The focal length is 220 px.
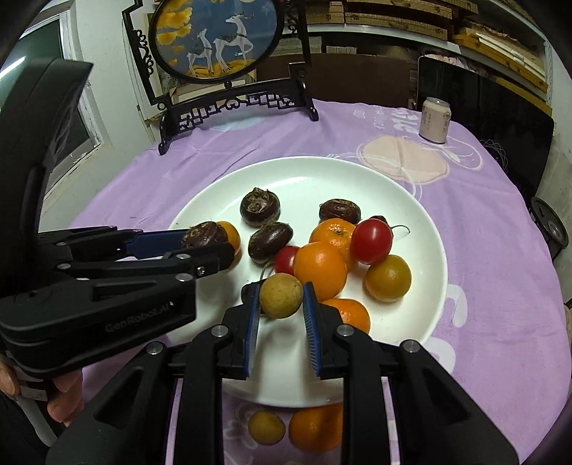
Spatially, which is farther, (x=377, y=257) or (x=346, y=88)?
(x=346, y=88)

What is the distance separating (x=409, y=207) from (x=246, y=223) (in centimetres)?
17.1

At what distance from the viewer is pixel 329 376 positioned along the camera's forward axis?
61 mm

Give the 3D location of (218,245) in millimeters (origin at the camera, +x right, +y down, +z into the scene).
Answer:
(-40, 8, 133)

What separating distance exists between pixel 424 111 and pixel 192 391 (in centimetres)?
51.7

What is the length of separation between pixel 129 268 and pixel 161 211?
24.3 cm

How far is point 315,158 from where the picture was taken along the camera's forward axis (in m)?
0.258

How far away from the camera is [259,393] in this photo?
0.103 m

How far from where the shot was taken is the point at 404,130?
393 millimetres

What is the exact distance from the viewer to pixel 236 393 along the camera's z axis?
0.337 ft

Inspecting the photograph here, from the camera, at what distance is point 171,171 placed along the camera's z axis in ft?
1.144

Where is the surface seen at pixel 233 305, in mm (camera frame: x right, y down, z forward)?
(-41, 59, 173)

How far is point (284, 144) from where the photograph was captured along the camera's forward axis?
1.226 feet

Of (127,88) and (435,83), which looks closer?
(435,83)

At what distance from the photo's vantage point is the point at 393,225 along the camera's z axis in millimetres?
201

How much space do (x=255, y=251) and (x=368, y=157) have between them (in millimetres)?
247

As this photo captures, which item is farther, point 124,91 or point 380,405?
point 124,91
